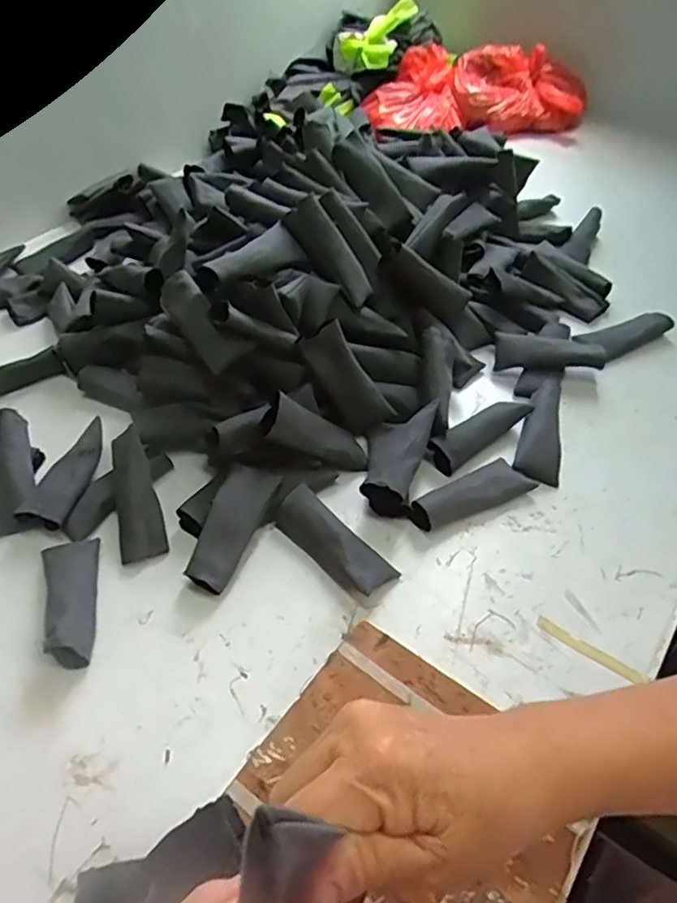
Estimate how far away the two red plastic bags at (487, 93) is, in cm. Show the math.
Edge pixels: (363, 100), (586, 99)
Physical size ≈ 36.2 cm
Size in the image = √((586 − 363)² + (100 − 99)²) = 223 px
Focal length ≈ 620 px
Distance = focal length × physical size / size in the image = 620 × 36.2 / 223 = 100.6 cm
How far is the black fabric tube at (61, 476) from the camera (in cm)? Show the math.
Edge pixels: (100, 421), (19, 519)
Physical size ≈ 10.6 cm
Size in the image = √((100 − 19)² + (519 − 421)²) = 127 px
Distance = focal length × physical size / size in the image = 620 × 10.6 / 127 = 51.7 cm
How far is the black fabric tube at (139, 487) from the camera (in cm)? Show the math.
Edge pixels: (125, 430), (150, 559)
Physical size ≈ 10.5 cm
Size in the image = √((150 − 125)² + (559 − 430)²) = 131 px
Distance = focal length × physical size / size in the image = 620 × 10.5 / 131 = 49.7 cm
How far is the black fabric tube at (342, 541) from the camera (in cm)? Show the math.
Edge pixels: (284, 497), (380, 588)
Physical size ≈ 10.2 cm
Size in the image = √((380 − 284)² + (588 − 497)²) = 132 px
Distance = focal length × physical size / size in the image = 620 × 10.2 / 132 = 47.9 cm
